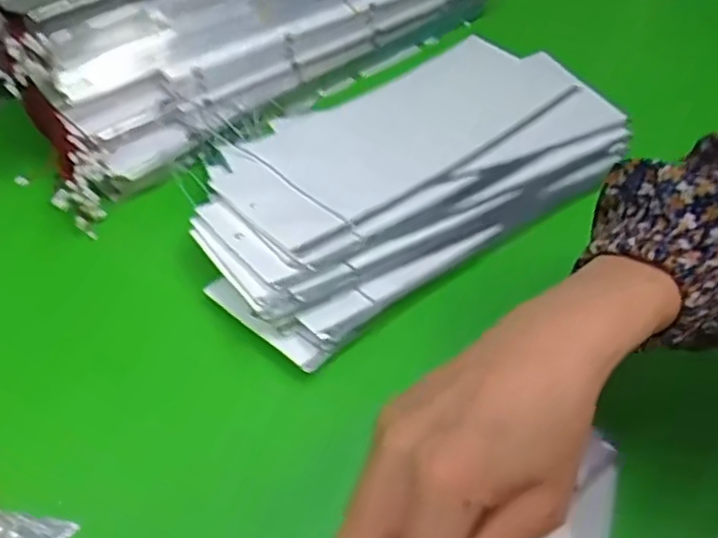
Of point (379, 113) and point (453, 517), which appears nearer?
point (453, 517)

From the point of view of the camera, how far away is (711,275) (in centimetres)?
28.6

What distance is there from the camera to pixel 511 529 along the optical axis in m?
0.24

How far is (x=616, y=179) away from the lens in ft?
1.08

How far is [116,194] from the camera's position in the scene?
0.51 metres

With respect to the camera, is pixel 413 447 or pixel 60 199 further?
pixel 60 199

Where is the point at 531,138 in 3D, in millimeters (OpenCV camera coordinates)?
(124, -94, 514)

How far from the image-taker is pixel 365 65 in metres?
0.60

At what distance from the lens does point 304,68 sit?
54.6 centimetres

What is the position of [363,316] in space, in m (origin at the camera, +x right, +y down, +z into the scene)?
(0.003, 0.029, 0.434)

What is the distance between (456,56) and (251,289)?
0.27m

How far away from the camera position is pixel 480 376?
24.0 centimetres

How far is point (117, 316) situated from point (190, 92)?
0.624 ft

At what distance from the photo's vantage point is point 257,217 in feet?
1.48

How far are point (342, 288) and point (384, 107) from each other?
0.18 m

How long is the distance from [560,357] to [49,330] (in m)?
0.45

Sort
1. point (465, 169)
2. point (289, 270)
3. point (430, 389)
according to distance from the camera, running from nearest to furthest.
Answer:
point (430, 389), point (289, 270), point (465, 169)

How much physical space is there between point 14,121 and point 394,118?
0.935ft

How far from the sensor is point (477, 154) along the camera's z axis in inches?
19.92

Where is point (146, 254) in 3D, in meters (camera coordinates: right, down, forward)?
(-0.162, -0.011, 0.534)

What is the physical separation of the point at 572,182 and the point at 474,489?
0.33 metres

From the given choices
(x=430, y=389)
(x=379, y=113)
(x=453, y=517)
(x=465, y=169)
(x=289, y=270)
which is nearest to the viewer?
(x=453, y=517)

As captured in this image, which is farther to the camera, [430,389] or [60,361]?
[60,361]
